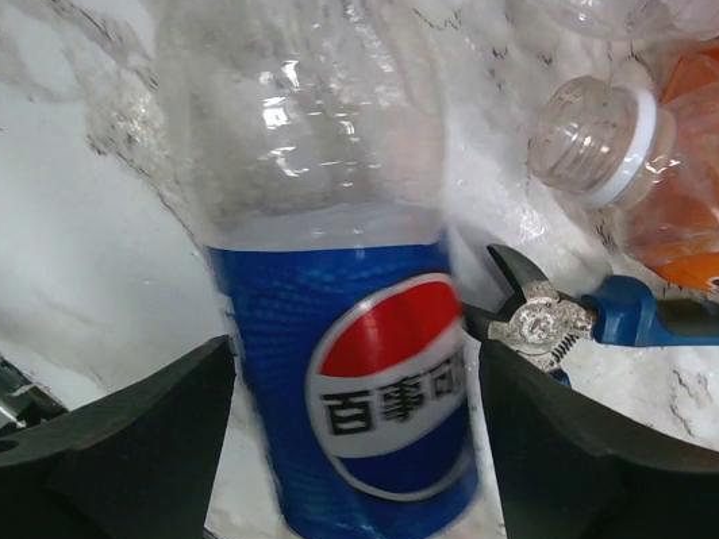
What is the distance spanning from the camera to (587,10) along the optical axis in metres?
0.14

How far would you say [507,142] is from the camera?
156 millimetres

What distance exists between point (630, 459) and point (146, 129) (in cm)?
14.4

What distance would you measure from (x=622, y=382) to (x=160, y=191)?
0.16 metres

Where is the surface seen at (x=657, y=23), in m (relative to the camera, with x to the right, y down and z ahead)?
(0.074, -0.061, 0.129)

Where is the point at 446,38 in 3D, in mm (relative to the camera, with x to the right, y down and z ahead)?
(24, -65, 148)

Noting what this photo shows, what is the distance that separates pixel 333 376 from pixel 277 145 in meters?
0.08

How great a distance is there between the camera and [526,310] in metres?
0.15

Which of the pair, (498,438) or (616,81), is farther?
(616,81)

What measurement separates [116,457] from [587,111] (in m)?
0.13

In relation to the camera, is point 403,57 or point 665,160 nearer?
point 665,160

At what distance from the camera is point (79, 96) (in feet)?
0.49

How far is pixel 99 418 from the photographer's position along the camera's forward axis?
0.09 m

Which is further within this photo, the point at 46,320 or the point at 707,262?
the point at 46,320

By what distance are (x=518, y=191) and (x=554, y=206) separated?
0.01 meters

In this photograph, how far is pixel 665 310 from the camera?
155mm

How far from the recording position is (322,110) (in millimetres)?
153

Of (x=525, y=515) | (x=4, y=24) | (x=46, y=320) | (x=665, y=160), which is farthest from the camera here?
(x=46, y=320)

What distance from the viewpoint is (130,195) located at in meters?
0.16

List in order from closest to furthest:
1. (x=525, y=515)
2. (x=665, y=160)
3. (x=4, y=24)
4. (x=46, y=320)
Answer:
(x=525, y=515), (x=665, y=160), (x=4, y=24), (x=46, y=320)

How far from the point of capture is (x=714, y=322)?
155 millimetres

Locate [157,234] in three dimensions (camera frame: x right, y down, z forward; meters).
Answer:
(-0.060, -0.010, 0.161)

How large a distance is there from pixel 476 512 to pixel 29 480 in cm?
16.7
